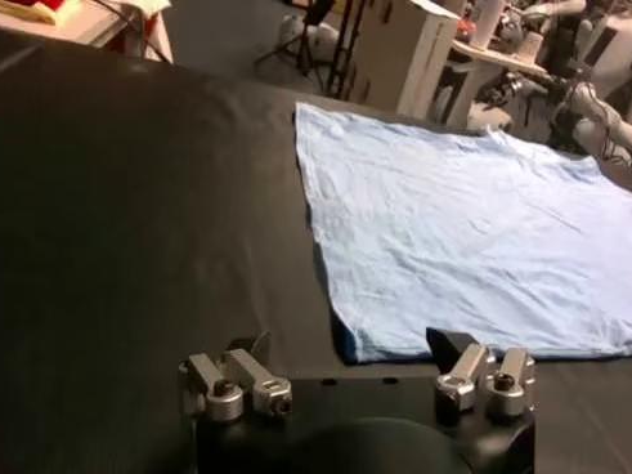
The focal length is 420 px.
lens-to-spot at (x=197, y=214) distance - 37 centimeters
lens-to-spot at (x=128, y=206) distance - 36 centimeters
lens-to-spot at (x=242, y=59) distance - 326 centimeters
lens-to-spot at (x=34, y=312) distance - 26 centimeters
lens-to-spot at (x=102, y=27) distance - 73 centimeters
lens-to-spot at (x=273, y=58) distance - 345 centimeters
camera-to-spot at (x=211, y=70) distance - 292 centimeters
